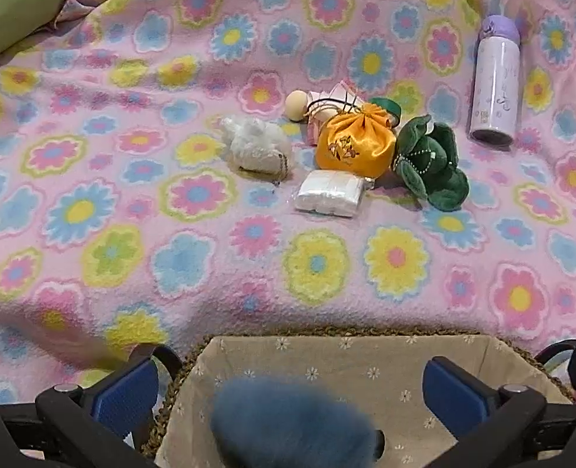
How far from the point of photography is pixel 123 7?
1.742 feet

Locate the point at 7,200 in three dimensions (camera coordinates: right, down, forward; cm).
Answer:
(-26.2, -3.5, 34.9)

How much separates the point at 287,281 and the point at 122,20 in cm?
47.0

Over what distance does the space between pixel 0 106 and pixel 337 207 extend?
405mm

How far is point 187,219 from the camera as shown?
35.4 cm

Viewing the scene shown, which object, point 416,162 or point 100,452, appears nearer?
point 100,452

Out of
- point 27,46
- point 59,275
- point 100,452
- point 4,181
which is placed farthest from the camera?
point 27,46

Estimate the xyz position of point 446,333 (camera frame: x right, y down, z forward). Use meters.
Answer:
(0.121, 0.074, 0.312)

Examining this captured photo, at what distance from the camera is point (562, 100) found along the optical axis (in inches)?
19.30

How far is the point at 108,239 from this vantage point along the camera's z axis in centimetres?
32.5

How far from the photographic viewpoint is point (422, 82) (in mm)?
552

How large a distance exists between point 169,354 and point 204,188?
175 mm

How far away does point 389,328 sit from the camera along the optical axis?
314 mm

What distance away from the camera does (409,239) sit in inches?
13.85

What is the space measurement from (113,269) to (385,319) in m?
0.205

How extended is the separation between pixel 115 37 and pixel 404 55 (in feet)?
1.322

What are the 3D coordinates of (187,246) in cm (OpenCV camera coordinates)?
(-7.6, 0.9, 32.8)

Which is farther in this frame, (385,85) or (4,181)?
(385,85)

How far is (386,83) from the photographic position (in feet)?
1.821

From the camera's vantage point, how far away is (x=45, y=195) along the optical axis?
1.176ft

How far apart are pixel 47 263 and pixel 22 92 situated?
0.899 ft

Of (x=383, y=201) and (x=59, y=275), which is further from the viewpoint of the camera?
(x=383, y=201)

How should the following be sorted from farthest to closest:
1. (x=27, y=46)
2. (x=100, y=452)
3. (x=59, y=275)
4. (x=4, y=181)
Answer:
(x=27, y=46) > (x=4, y=181) > (x=59, y=275) > (x=100, y=452)
